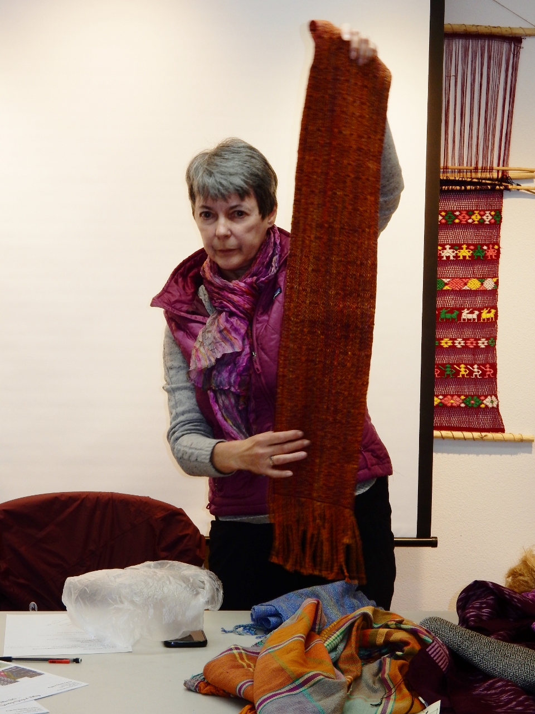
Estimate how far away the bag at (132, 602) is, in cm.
306.2
